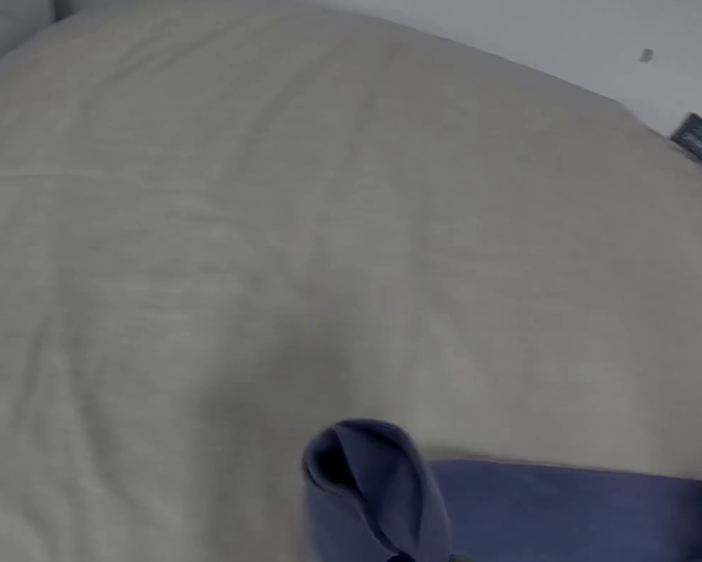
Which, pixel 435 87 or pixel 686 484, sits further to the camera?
pixel 435 87

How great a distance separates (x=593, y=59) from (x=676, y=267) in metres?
0.70

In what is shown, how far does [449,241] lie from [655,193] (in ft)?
1.64

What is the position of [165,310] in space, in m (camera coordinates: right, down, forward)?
(-0.138, 0.015, 0.284)

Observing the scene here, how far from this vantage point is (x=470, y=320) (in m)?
0.32

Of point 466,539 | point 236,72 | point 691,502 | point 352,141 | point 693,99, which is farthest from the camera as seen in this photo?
point 693,99

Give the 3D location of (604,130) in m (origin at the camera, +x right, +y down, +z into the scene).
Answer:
(0.490, -0.343, 0.696)

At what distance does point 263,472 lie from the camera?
0.23 m

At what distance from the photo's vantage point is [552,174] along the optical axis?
500mm

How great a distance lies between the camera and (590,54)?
832 mm

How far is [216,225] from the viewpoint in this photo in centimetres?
33.8

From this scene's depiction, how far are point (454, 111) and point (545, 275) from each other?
30.3cm

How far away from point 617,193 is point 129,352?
644 millimetres

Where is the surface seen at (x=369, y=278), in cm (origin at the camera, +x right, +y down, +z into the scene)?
(1.5, -0.2, 32.8)

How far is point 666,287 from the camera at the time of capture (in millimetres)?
416

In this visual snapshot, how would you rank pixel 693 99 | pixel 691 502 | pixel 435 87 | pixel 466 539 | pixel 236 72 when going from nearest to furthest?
pixel 466 539 → pixel 691 502 → pixel 236 72 → pixel 435 87 → pixel 693 99

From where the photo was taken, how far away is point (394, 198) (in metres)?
0.39

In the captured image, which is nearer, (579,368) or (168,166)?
(579,368)

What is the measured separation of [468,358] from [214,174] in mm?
288

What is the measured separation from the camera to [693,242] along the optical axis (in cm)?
51.4

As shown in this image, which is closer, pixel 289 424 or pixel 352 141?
pixel 289 424

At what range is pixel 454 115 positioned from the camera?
539mm

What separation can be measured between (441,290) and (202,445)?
220 millimetres
